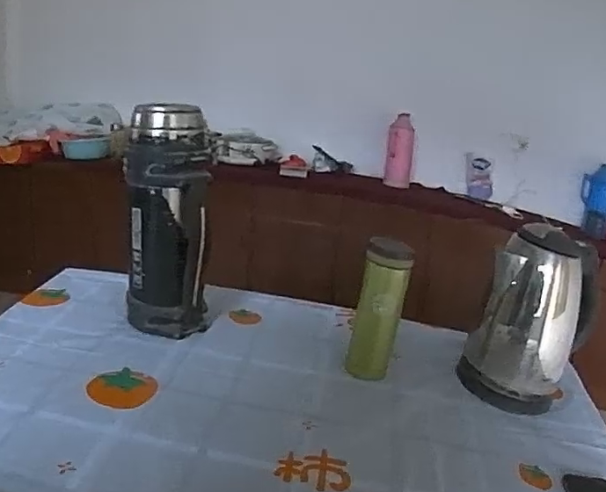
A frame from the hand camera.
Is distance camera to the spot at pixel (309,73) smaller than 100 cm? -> no
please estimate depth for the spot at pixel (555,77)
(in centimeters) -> 246.5 cm
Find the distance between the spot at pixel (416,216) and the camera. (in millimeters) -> 2363 mm
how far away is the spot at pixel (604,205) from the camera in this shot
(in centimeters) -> 245.2 cm
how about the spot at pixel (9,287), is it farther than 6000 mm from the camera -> no
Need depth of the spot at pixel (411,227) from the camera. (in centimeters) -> 237.6 cm
